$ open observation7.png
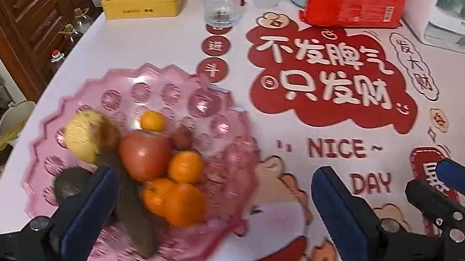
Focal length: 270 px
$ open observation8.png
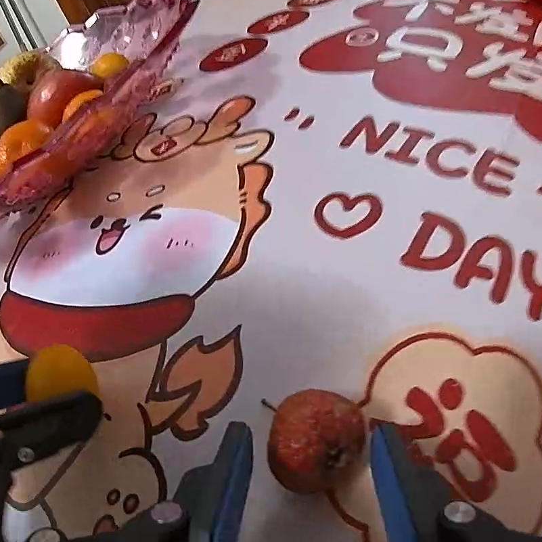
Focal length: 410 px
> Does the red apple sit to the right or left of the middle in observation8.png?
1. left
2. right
1.
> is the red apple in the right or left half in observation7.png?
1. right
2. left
2.
